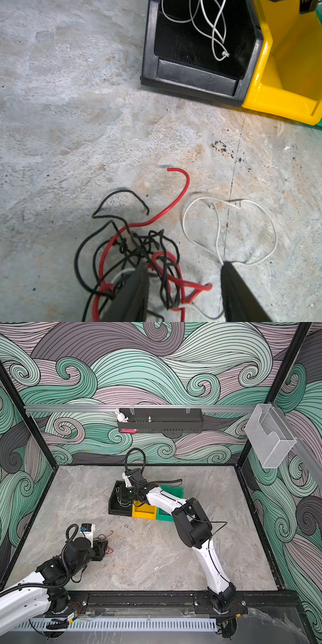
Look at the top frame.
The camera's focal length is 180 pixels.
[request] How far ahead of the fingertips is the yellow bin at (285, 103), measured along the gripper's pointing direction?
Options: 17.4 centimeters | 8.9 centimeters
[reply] 17.4 centimeters
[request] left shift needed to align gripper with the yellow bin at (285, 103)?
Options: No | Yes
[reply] No
